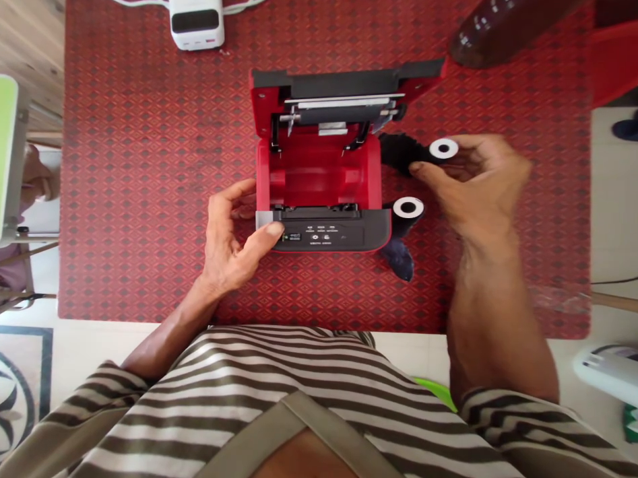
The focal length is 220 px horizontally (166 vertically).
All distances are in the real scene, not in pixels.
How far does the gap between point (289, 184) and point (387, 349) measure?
172.5 cm

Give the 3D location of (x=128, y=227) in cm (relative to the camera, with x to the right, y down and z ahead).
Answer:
(-27.2, -2.3, 25.0)

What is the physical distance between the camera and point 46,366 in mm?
779

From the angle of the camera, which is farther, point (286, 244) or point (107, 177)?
point (107, 177)

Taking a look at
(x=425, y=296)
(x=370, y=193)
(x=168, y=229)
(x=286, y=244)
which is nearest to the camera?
(x=286, y=244)

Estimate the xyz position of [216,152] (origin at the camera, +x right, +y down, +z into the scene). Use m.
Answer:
(-0.143, -0.165, 0.280)

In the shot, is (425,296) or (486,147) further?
(425,296)

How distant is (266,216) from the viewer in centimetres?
19.7

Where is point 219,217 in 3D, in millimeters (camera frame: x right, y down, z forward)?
(-96, -28, 195)

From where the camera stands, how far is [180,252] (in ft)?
0.881

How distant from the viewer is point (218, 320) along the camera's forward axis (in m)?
0.279

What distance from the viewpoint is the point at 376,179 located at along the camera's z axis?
0.776 ft

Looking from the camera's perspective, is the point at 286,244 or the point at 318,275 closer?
the point at 286,244

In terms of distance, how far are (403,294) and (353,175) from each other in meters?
0.225

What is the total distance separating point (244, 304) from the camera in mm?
289

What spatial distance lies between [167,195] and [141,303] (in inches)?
8.36

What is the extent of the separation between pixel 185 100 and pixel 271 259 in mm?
331

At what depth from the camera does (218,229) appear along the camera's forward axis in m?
0.193

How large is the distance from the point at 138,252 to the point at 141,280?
5.4 centimetres

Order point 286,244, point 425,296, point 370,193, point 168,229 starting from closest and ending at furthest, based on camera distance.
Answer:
point 286,244, point 370,193, point 168,229, point 425,296

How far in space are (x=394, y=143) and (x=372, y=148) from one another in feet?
0.368

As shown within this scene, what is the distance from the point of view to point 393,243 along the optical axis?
300mm

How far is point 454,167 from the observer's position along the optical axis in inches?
13.24
